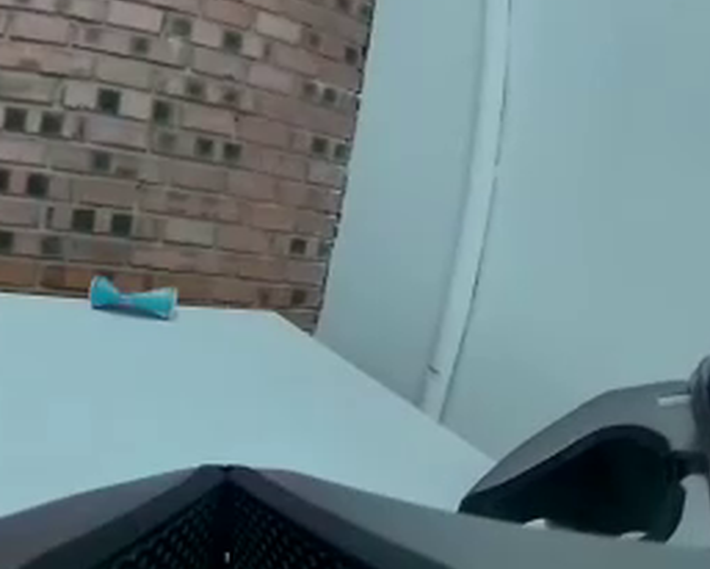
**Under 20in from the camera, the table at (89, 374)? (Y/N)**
Y

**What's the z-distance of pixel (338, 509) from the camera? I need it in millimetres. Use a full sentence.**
The camera is separated from pixel (338, 509) by 84mm.

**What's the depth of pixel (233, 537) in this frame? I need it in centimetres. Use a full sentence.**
Pixel (233, 537) is at a depth of 9.6cm.

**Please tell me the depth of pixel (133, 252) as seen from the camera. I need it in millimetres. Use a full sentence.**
From the lens, pixel (133, 252) is about 750mm away.

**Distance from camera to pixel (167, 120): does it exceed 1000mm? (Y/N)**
N

